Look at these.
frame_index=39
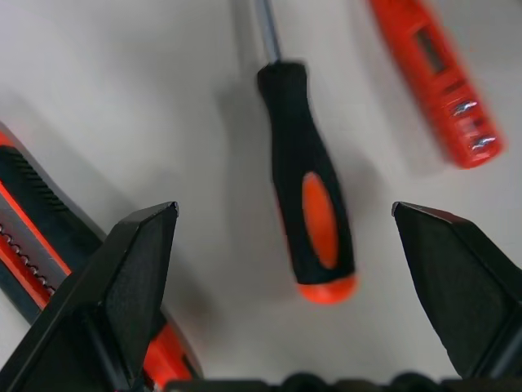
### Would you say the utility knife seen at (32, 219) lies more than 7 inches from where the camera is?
No

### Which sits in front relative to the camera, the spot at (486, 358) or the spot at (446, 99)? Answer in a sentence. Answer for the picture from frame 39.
Of the spot at (486, 358) and the spot at (446, 99), the shallower in depth is the spot at (486, 358).

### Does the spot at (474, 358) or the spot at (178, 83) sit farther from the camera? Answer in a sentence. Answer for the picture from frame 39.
In terms of distance to the camera, between the spot at (474, 358) and the spot at (178, 83) the larger belongs to the spot at (178, 83).

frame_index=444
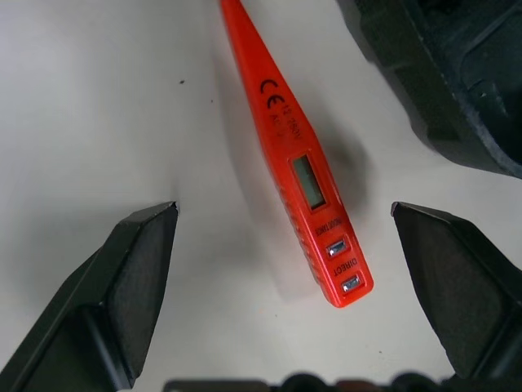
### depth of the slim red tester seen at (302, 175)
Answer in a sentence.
From the lens, the slim red tester seen at (302, 175) is about 3.9 inches away.

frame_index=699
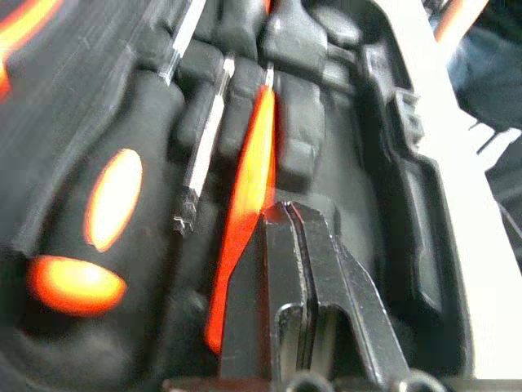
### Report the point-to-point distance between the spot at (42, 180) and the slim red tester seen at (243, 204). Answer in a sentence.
Measured in 3D, the distance from the spot at (42, 180) to the slim red tester seen at (243, 204) is 2.1 inches.

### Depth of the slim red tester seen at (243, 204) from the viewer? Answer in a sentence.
The distance from the camera to the slim red tester seen at (243, 204) is 4.0 inches.

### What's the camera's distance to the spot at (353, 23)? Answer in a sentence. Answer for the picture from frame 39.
The distance between the lens and the spot at (353, 23) is 4.9 inches.

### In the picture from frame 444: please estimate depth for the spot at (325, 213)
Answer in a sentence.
Seen from the camera, the spot at (325, 213) lies at a depth of 4.0 inches.

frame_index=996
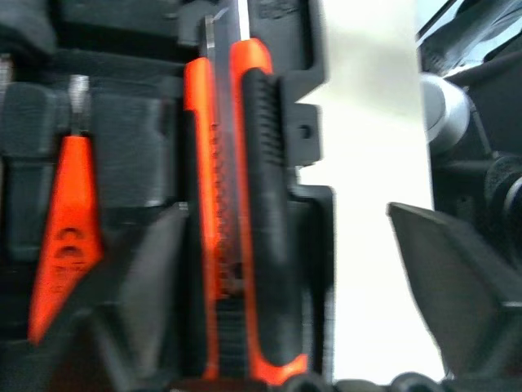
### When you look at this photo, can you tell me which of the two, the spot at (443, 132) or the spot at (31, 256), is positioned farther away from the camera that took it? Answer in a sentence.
Of the pair the spot at (443, 132) and the spot at (31, 256), the one farther out is the spot at (443, 132).

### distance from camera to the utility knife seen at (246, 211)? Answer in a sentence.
The distance from the camera to the utility knife seen at (246, 211) is 4.3 inches.

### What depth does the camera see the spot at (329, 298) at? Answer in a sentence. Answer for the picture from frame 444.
Along the camera's viewing axis, the spot at (329, 298) is 4.2 inches out.

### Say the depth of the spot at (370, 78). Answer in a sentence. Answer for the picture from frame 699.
Measured from the camera, the spot at (370, 78) is 6.7 inches away.

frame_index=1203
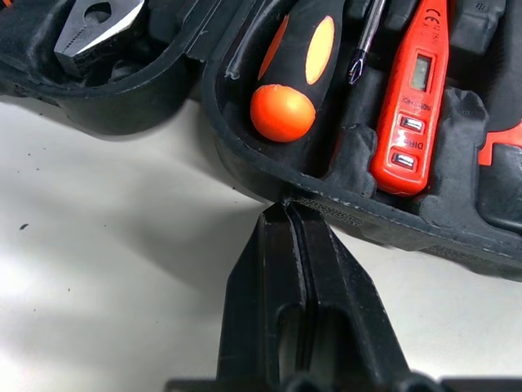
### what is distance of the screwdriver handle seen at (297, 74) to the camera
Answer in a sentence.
Along the camera's viewing axis, the screwdriver handle seen at (297, 74) is 3.8 inches out.

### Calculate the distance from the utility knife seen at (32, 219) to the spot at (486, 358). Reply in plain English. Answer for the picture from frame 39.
Straight-line distance, the utility knife seen at (32, 219) to the spot at (486, 358): 5.6 inches.

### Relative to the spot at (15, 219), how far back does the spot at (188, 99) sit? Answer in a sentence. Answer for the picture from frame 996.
Subtracting the depth of the spot at (15, 219) from that of the spot at (188, 99) gives 1.0 inches.

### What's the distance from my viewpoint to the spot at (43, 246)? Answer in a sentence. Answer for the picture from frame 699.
The range from the camera to the spot at (43, 246) is 3.1 inches.

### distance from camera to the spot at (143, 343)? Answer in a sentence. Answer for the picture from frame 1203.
Judging by eye, the spot at (143, 343) is 3.5 inches from the camera.

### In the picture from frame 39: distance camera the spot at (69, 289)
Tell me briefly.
The scene depth at the spot at (69, 289) is 2.4 inches.

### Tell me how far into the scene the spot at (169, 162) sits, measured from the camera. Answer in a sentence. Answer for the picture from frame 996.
Measured from the camera, the spot at (169, 162) is 4.4 inches away.

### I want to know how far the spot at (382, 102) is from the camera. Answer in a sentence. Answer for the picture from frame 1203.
The camera sees the spot at (382, 102) at a depth of 4.2 inches.

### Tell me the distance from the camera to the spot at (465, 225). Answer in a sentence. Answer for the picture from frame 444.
Along the camera's viewing axis, the spot at (465, 225) is 3.0 inches out.

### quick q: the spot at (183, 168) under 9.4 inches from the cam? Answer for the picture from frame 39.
Yes

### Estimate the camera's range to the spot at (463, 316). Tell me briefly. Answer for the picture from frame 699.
The scene depth at the spot at (463, 316) is 3.8 inches.

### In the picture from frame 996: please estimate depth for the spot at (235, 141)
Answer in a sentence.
The z-distance from the camera to the spot at (235, 141) is 4.6 inches.

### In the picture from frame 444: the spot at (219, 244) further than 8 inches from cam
No

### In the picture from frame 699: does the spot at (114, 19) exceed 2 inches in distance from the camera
Yes

